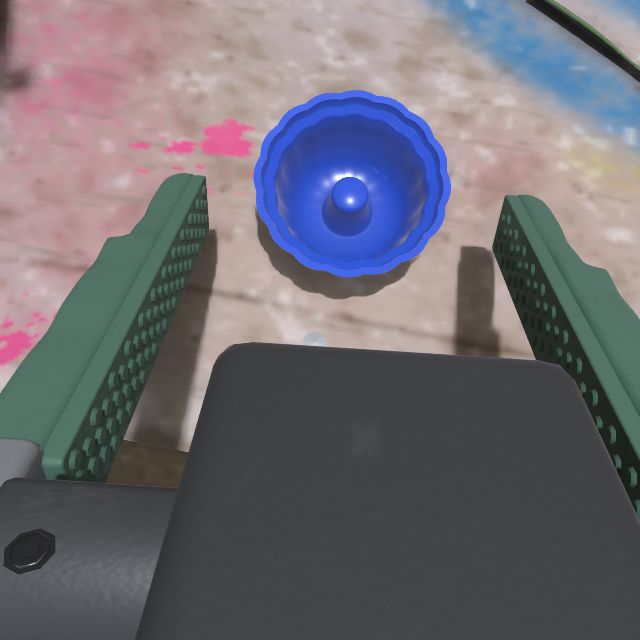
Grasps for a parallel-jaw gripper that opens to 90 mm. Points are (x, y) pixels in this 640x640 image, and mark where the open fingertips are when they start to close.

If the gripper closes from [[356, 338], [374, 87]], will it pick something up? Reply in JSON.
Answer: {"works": true}

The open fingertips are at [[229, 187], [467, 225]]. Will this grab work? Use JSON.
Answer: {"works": true}

